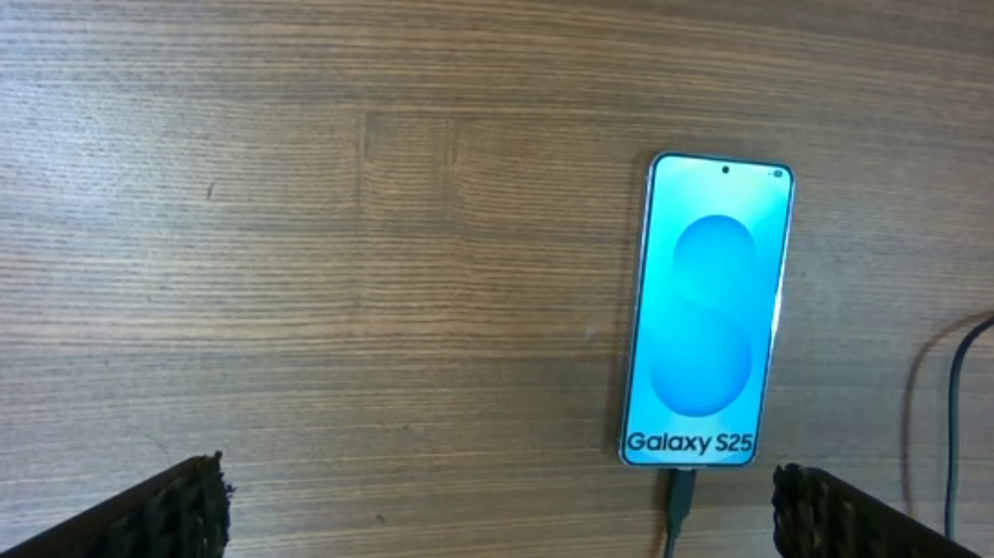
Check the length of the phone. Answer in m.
0.143
